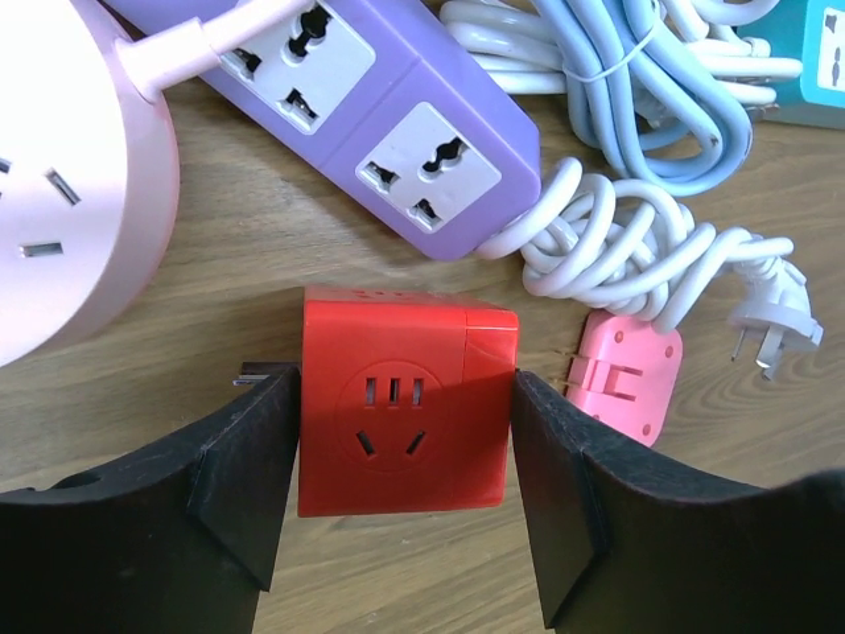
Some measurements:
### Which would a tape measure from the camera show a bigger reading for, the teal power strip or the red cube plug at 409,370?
the teal power strip

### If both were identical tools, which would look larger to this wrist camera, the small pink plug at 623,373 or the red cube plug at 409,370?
the red cube plug

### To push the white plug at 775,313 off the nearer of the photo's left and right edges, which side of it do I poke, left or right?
left

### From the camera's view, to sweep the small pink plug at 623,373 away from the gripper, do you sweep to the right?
yes

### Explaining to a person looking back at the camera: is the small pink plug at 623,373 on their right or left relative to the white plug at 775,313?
right

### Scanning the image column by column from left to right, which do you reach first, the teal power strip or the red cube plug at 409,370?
the red cube plug

